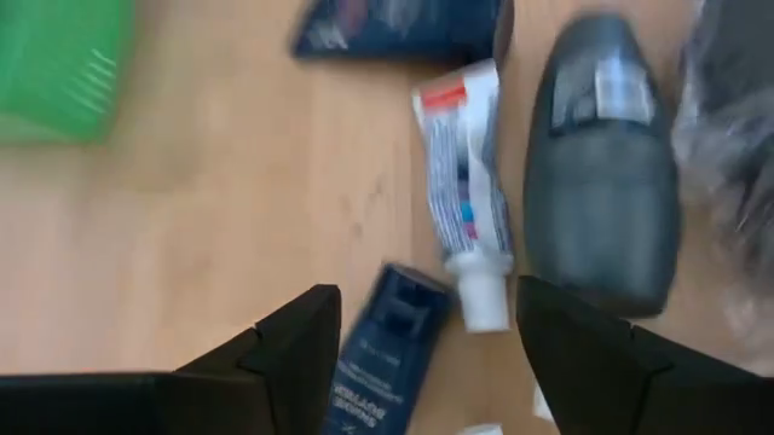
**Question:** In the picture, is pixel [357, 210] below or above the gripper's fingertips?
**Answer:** Above.

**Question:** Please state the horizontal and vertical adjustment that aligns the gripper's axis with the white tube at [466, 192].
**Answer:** 14 mm right; 21 mm up.

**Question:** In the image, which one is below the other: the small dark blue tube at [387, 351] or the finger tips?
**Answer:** The small dark blue tube at [387, 351].

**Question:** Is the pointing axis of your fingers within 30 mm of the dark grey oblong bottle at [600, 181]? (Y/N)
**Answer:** N.

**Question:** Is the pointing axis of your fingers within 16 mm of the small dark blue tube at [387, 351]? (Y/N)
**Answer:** N.

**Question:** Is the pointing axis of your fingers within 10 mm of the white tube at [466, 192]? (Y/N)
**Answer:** N.

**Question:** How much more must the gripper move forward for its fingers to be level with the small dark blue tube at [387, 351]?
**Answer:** 15 mm forward.

